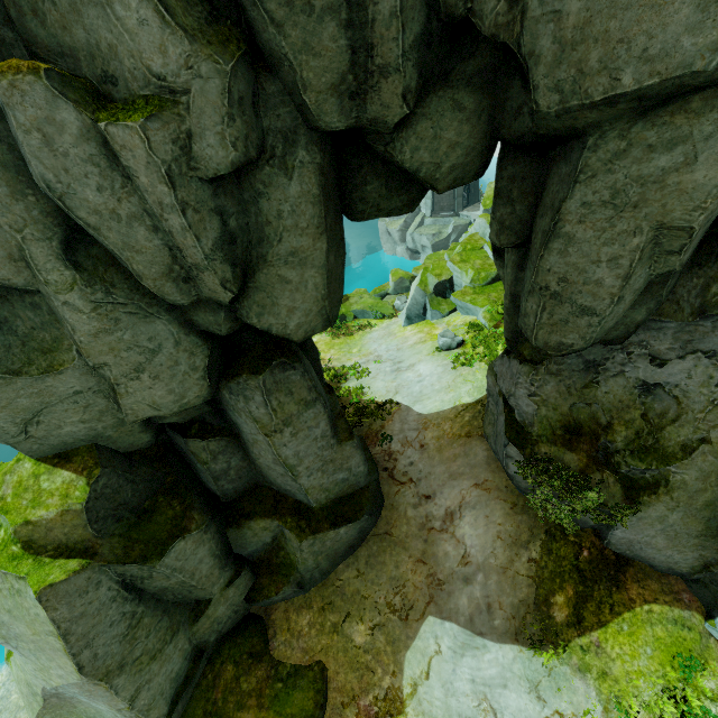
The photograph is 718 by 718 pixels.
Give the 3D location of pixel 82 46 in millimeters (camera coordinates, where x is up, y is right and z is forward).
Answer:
(3593, -3181, 4129)

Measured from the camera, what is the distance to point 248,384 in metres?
8.41

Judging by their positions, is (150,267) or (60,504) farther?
(60,504)

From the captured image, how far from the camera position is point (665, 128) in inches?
162

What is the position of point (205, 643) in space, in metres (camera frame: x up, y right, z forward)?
(-7.79, -4.20, 9.84)

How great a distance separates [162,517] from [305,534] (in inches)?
149

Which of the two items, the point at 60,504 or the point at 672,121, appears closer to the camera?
the point at 672,121

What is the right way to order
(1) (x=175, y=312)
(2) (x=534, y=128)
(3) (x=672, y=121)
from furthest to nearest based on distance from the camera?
1. (1) (x=175, y=312)
2. (2) (x=534, y=128)
3. (3) (x=672, y=121)

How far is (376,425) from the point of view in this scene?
1448 centimetres

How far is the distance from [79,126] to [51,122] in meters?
0.27

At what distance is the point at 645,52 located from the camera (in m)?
3.50

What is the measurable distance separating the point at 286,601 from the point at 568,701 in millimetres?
7365

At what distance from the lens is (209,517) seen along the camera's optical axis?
9.33 metres

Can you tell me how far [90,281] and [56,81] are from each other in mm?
2620

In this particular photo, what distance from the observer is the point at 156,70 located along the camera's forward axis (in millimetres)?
4094

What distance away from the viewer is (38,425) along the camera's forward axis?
23.3 ft

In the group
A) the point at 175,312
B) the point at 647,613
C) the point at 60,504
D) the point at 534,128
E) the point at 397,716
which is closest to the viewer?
the point at 534,128

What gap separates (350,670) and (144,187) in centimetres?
1153

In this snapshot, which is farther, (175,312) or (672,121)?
(175,312)

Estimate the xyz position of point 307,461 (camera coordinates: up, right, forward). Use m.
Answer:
(-2.84, -1.41, 9.94)

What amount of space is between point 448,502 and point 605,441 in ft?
16.3

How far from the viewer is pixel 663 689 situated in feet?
25.2

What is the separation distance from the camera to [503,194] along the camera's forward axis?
6652mm
